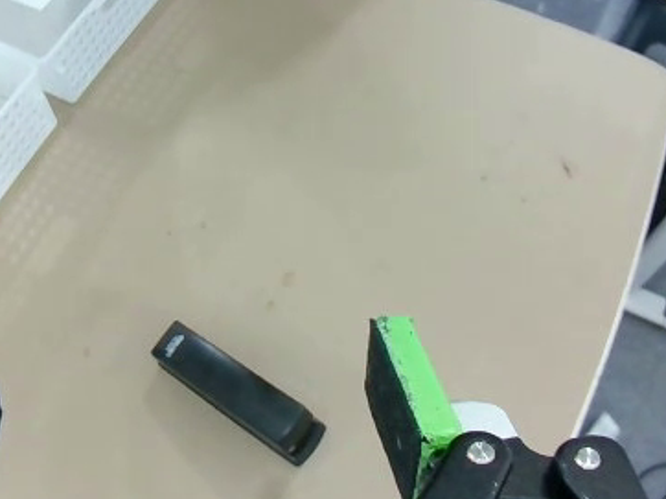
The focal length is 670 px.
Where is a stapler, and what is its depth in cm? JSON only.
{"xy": [238, 391], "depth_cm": 39.0}
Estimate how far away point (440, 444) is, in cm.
10.4
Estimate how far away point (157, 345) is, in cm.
41.5
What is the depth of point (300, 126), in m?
0.522
